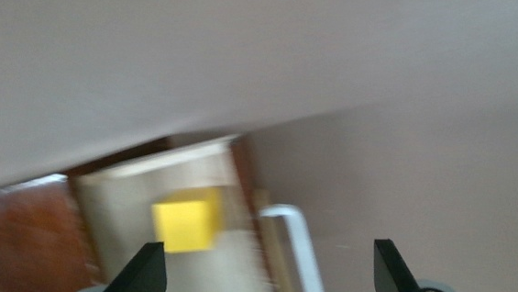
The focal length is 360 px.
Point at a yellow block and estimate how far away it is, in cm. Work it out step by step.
Pixel: (188, 217)
Opposite edges: (184, 189), (191, 251)
Size in the image = √((191 − 184)² + (251 − 189)²) = 62 px
Actual size ≈ 6.5 cm
Distance from the camera = focal length × actual size ÷ size in the image = 360 × 6.5 ÷ 62 = 37.7 cm
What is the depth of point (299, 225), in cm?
36.1
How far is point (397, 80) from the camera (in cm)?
47.0
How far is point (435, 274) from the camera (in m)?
0.493
